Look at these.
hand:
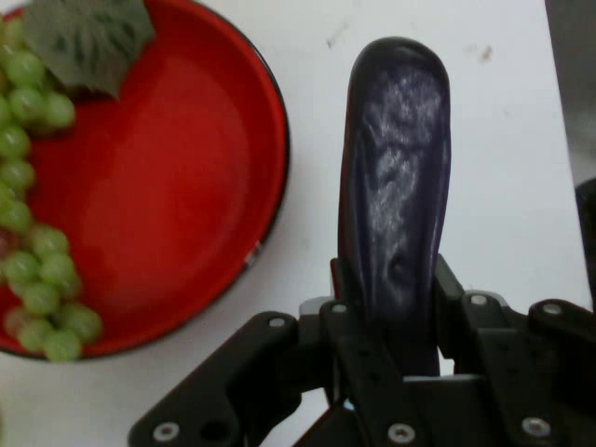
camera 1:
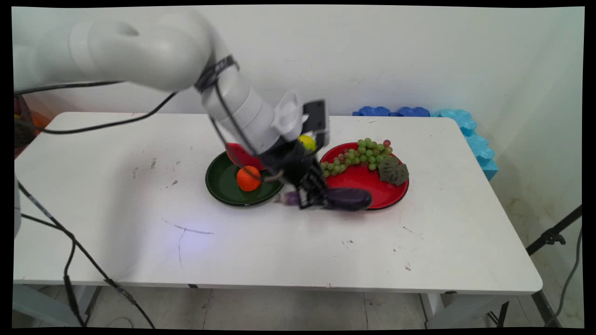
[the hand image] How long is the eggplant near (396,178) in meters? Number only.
0.089
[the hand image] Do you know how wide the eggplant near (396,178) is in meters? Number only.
0.033
